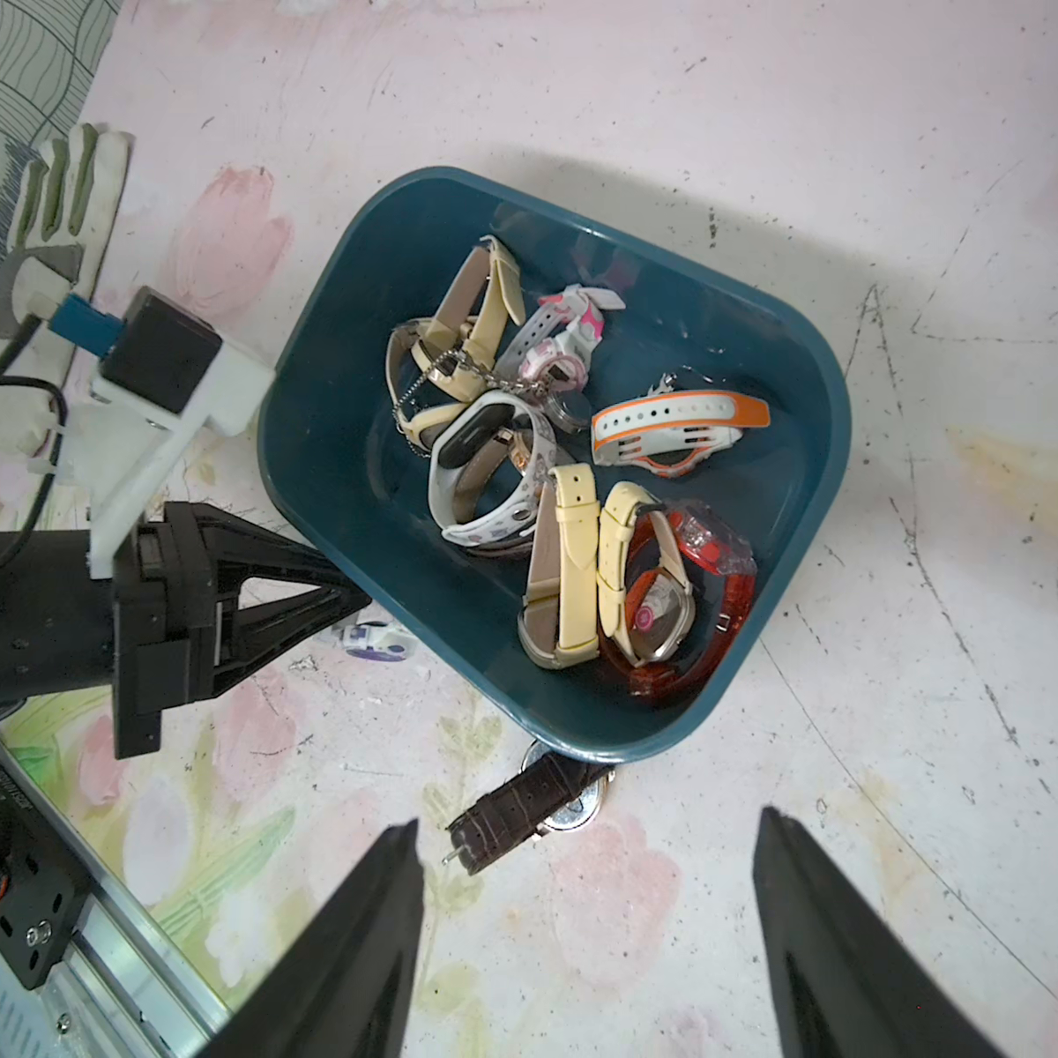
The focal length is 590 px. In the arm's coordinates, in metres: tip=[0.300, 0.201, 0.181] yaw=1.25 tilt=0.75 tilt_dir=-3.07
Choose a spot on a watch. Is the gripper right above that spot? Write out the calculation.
Watch: at (565, 563)
Spot straight below the gripper: (720, 735)
Gap right in the image ≈ -0.048 m
Gap up in the image ≈ 0.062 m
Image right, in the arm's axes = (cos(yaw), sin(yaw)) = (cos(1.25), sin(1.25)) = (0.315, 0.949)
Image up, in the arm's axes = (-sin(yaw), cos(yaw)) = (-0.949, 0.315)
Move = gap right × image right + gap up × image up = -0.048 × (0.315, 0.949) + 0.062 × (-0.949, 0.315) = (-0.074, -0.026) m
Goal = tip + move = (0.300, 0.201) + (-0.074, -0.026) = (0.226, 0.175) m
Length of the move = √((-0.074)² + (-0.026)²) = 0.078 m
Lined up (within 0.02 m)? 0.078 ≥ 0.02, so no
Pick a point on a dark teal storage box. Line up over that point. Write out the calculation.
Dark teal storage box: at (341, 472)
Spot straight below the gripper: (720, 735)
Gap right in the image ≈ -0.190 m
Gap up in the image ≈ 0.118 m
Image right, in the arm's axes = (cos(yaw), sin(yaw)) = (cos(1.25), sin(1.25)) = (0.315, 0.949)
Image up, in the arm's axes = (-sin(yaw), cos(yaw)) = (-0.949, 0.315)
Move = gap right × image right + gap up × image up = -0.190 × (0.315, 0.949) + 0.118 × (-0.949, 0.315) = (-0.172, -0.143) m
Goal = tip + move = (0.300, 0.201) + (-0.172, -0.143) = (0.128, 0.058) m
Length of the move = √((-0.172)² + (-0.143)²) = 0.224 m
Lined up before moving (within 0.02 m)? 0.224 ≥ 0.02, so no
